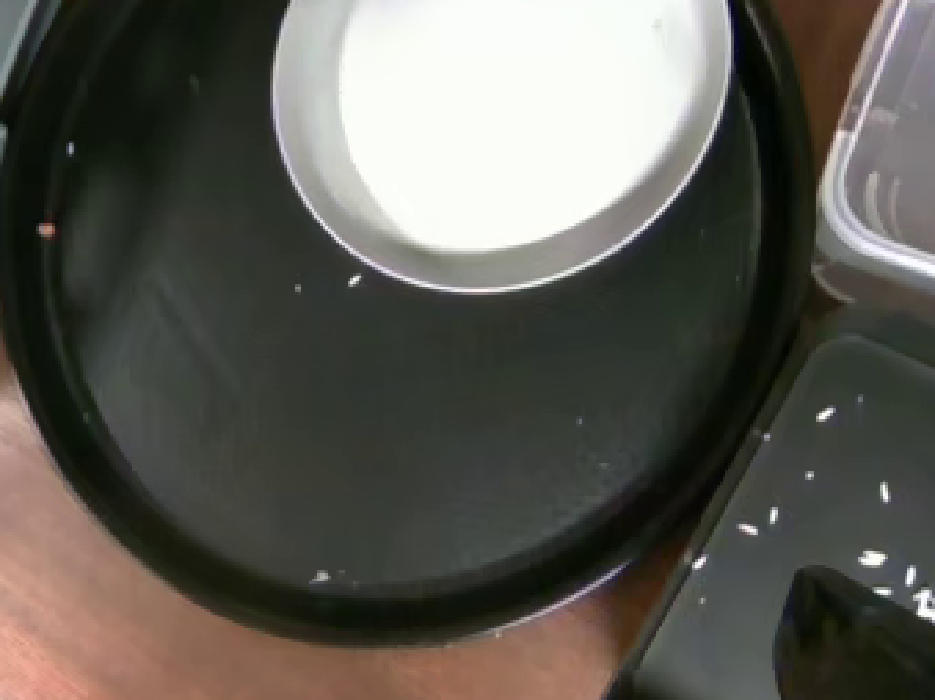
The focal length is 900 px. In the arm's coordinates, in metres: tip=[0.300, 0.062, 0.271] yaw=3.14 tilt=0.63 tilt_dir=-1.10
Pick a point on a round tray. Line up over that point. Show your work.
Round tray: pixel (387, 458)
Going straight down, the gripper lands at: (571, 453)
Error right in the picture ≈ -0.077 m
Error up in the picture ≈ -0.004 m
Picture right, in the arm's axes = (cos(yaw), sin(yaw)) = (cos(3.14), sin(3.14)) = (-1.000, 0.002)
Picture up, in the arm's axes = (-sin(yaw), cos(yaw)) = (-0.002, -1.000)
Move = error right × picture right + error up × picture up = -0.077 × (-1.000, 0.002) + (-0.004) × (-0.002, -1.000) = (0.077, 0.004) m
Target = tip + move = (0.300, 0.062) + (0.077, 0.004) = (0.377, 0.066) m
Length of the move = √(0.077² + 0.004²) = 0.077 m
Lined up before the move (within 0.02 m)? 0.077 ≥ 0.02, so no
